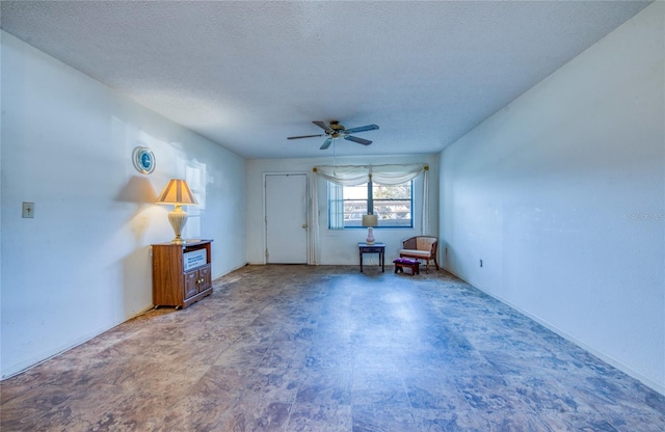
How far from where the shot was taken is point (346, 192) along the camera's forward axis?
19.6 ft

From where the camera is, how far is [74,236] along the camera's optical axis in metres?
2.34

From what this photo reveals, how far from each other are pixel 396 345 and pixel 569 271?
1661 millimetres

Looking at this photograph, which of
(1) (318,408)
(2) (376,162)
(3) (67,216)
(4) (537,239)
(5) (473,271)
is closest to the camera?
(1) (318,408)

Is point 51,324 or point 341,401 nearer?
point 341,401

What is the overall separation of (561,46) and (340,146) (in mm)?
3421

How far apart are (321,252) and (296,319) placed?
3109 mm

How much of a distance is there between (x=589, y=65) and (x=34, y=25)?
411 cm

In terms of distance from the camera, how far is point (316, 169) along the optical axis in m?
5.88

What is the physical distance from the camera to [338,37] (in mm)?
1925

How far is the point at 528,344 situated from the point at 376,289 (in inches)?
78.7

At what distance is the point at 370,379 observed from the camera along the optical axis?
1.83 metres

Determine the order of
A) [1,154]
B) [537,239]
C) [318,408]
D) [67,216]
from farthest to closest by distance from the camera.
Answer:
1. [537,239]
2. [67,216]
3. [1,154]
4. [318,408]

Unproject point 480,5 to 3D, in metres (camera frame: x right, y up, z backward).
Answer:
(0.92, 1.30, -1.63)

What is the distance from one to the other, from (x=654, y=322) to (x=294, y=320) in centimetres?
277

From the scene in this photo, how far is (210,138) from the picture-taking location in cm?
445

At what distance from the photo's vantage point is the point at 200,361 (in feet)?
6.77

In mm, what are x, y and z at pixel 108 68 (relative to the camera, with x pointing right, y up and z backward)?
(-1977, 1307, -2316)

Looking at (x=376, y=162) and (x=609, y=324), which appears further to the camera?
(x=376, y=162)

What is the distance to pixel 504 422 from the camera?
1440mm

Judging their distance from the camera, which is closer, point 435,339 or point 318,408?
point 318,408

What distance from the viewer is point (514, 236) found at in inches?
120

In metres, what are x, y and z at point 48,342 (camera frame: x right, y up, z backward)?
(-2.30, -1.02, -2.12)
